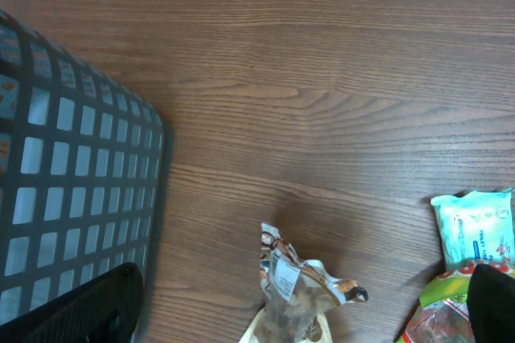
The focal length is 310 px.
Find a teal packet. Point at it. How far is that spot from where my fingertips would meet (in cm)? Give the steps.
Where the fingertips would meet: pixel (297, 282), depth ~ 9.5 cm
Teal packet: pixel (474, 214), depth ~ 32.4 cm
Forward = object depth - fingertip depth = 32.4 - 9.5 = 22.9 cm
Right of the fingertips ~ 18.4 cm
Down from the fingertips ~ 1.1 cm
Straight-line distance = sqrt(forward**2 + right**2 + down**2) = sqrt(22.9**2 + 18.4**2 + 1.1**2) = 29.4 cm
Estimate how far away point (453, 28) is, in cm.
37.3
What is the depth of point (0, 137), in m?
0.193
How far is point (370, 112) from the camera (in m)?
0.385
